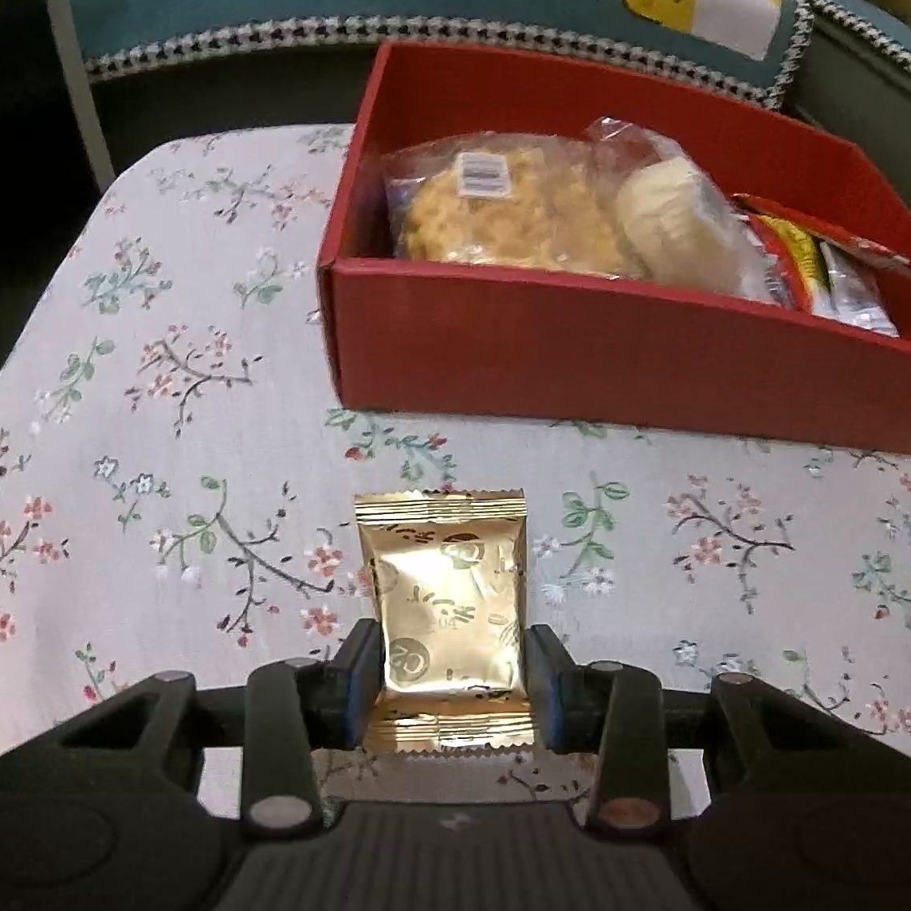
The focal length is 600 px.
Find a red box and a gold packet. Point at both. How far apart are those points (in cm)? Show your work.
Red box: at (419, 335), depth ≈ 17.0 cm
Gold packet: at (441, 555), depth ≈ 16.2 cm
Gap across the image ≈ 6.4 cm
Depth gap = 17.0 − 16.2 = 0.8 cm
Total distance = √(gap across the image² + depth gap²) = √(6.4² + 0.8²) = 6.4 cm
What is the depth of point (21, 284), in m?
0.374
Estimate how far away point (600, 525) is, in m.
0.197
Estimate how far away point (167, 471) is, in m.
0.191
